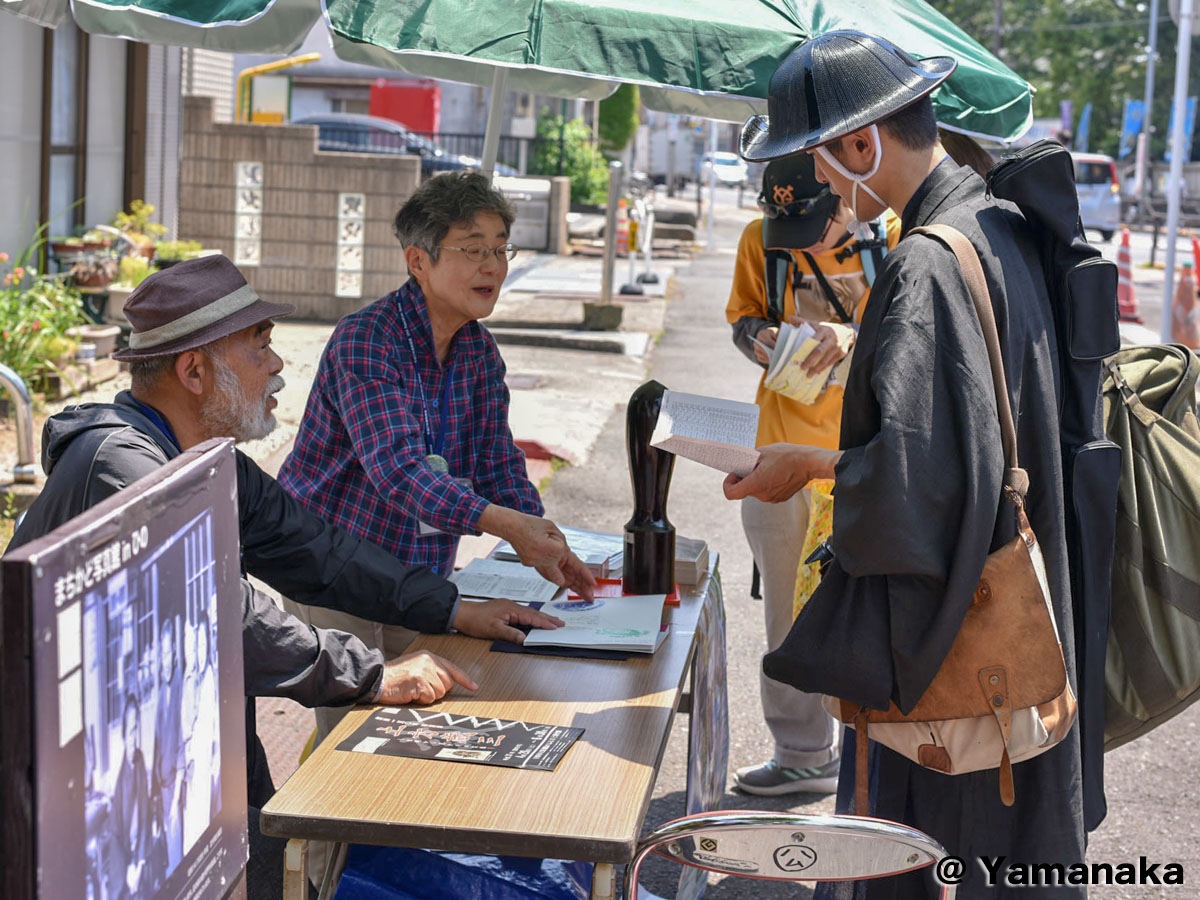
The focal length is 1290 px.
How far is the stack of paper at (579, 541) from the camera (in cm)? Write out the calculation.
Edge pixels: (495, 547), (622, 567)
True size ≈ 35.9 cm
Apparent size = √((622 - 495)² + (567 - 547)²) = 129 px
Depth = focal length · true size / apparent size = 1290 · 35.9 / 129 = 359.0 cm
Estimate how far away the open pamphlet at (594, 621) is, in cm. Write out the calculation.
Edge pixels: (528, 632), (660, 640)
True size ≈ 30.5 cm
Apparent size = √((660 - 528)² + (640 - 632)²) = 132 px
Depth = focal length · true size / apparent size = 1290 · 30.5 / 132 = 298.1 cm
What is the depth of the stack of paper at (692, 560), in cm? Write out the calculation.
Edge pixels: (692, 538), (692, 587)
True size ≈ 13.1 cm
Apparent size = 587 - 538 = 49 px
Depth = focal length · true size / apparent size = 1290 · 13.1 / 49 = 344.9 cm
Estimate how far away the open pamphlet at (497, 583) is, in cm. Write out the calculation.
Edge pixels: (448, 578), (558, 587)
True size ≈ 28.3 cm
Apparent size = √((558 - 448)² + (587 - 578)²) = 110 px
Depth = focal length · true size / apparent size = 1290 · 28.3 / 110 = 331.9 cm
